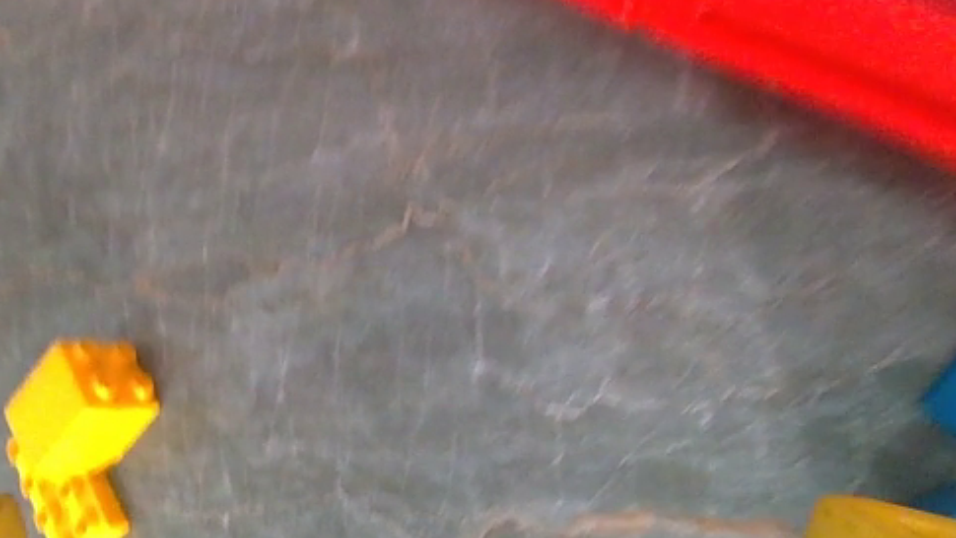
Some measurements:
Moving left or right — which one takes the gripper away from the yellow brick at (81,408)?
right
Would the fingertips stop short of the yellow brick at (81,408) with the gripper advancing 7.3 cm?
yes
